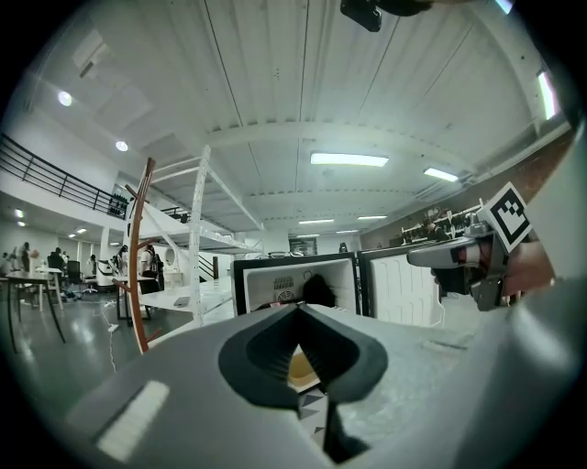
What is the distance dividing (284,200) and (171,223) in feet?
13.397

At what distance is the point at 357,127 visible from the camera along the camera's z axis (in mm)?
1518

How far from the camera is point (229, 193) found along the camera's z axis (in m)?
1.129

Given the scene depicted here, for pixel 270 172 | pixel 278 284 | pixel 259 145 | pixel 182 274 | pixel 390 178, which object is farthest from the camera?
pixel 182 274

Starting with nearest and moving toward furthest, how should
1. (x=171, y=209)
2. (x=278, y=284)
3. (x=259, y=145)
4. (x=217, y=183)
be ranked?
(x=278, y=284)
(x=217, y=183)
(x=259, y=145)
(x=171, y=209)

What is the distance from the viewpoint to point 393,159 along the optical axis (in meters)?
2.119

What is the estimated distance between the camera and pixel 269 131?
4.797 feet

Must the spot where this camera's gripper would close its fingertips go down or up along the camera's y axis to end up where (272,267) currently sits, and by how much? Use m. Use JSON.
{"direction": "down", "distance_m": 0.027}

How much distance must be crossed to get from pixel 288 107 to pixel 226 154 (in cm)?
120.2

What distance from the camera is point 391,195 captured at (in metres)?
3.647

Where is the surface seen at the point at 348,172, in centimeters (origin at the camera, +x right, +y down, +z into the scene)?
(111.9, -131.9, 262.5)

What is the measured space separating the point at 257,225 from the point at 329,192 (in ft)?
7.183

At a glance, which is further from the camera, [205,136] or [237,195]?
[237,195]

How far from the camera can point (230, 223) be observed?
2042 mm

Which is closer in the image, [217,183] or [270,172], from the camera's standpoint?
[217,183]

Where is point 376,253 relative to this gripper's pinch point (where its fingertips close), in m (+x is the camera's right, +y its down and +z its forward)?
(0.283, 0.009, 0.336)

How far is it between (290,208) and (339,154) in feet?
9.228

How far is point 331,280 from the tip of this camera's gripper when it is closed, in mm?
493

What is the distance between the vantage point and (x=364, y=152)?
6.548 feet

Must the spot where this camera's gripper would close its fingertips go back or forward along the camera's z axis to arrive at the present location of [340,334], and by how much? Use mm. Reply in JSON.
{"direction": "back", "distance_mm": 52}

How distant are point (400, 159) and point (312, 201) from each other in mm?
2419

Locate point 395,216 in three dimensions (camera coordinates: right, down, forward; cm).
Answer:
(389.0, -73.7, 458.6)

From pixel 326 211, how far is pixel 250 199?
100.70 inches

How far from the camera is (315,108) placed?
1269 mm

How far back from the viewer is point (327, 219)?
15.995 ft

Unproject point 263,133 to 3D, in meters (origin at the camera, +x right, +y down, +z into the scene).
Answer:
(-0.378, -1.273, 1.460)

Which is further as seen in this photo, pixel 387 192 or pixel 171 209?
pixel 171 209
